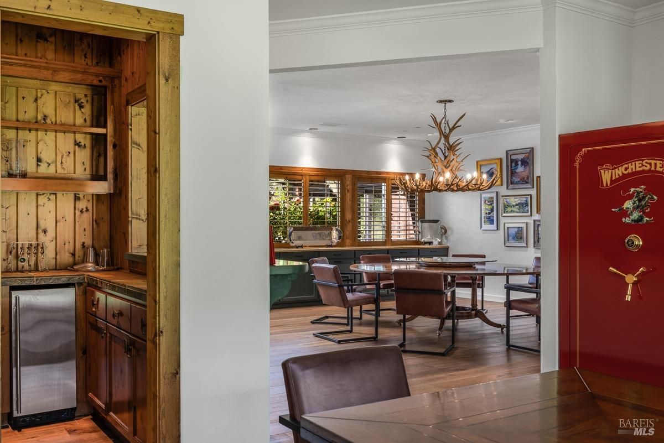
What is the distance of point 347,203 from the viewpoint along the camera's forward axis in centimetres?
977

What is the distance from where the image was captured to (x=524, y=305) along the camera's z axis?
5.90 m

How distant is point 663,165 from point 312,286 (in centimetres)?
634

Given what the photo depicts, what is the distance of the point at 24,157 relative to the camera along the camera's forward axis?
12.7 feet

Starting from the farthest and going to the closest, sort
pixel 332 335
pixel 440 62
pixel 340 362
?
pixel 332 335 > pixel 440 62 > pixel 340 362

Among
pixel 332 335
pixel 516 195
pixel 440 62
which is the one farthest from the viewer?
pixel 516 195

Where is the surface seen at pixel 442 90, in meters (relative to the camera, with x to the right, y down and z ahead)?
(1.20, -1.43, 6.51)

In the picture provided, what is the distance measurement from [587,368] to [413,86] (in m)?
3.75

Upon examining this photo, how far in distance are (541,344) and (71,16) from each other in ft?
10.2

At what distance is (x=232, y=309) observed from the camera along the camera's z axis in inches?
110

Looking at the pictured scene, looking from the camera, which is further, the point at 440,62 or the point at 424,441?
the point at 440,62

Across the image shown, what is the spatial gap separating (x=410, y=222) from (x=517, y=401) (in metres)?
8.97

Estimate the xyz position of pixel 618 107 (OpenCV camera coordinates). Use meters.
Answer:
(1.86, -0.74, 3.88)

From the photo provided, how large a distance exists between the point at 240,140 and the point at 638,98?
8.98ft

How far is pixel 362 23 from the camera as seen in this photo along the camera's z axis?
398 centimetres

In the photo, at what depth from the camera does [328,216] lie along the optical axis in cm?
961

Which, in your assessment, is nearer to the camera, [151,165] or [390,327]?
[151,165]

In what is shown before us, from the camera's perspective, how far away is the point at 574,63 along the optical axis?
3680 mm

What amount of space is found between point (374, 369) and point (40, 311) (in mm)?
2576

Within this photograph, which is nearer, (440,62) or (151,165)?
(151,165)

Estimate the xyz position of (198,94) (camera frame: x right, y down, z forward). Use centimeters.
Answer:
(-60, -57, 270)

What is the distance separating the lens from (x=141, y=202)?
3.96 m

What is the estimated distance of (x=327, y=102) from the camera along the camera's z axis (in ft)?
23.5
